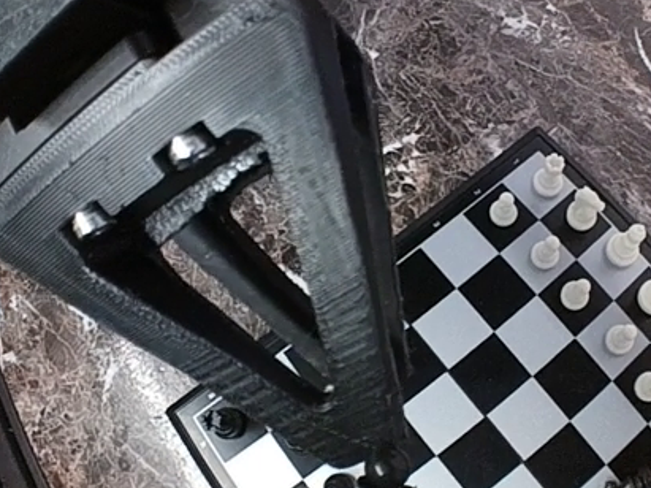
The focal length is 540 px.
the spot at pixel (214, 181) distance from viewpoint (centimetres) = 9.2
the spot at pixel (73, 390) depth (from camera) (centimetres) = 32.8
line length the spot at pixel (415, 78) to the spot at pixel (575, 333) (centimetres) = 20.3
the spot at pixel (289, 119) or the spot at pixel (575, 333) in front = spot at pixel (289, 119)
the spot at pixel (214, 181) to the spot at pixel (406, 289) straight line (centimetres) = 21.5
